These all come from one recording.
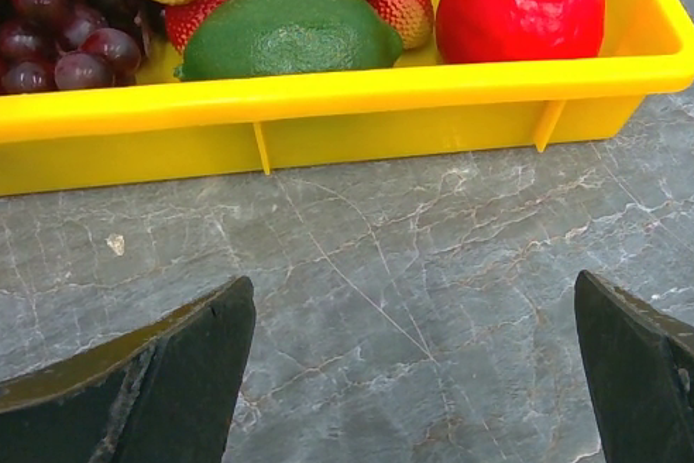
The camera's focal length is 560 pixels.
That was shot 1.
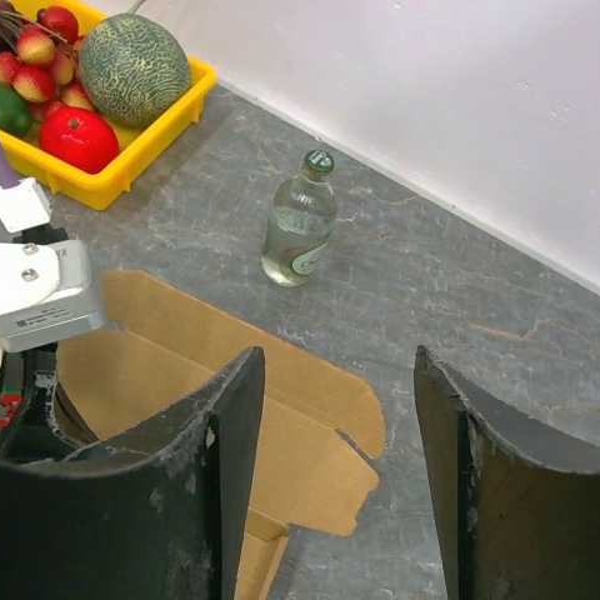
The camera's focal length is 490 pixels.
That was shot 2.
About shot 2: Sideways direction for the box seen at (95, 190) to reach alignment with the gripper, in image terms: right.
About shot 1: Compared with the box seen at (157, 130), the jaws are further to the right in the image.
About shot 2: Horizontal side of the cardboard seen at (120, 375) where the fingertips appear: right
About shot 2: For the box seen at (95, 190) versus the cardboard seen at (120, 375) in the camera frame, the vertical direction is up.
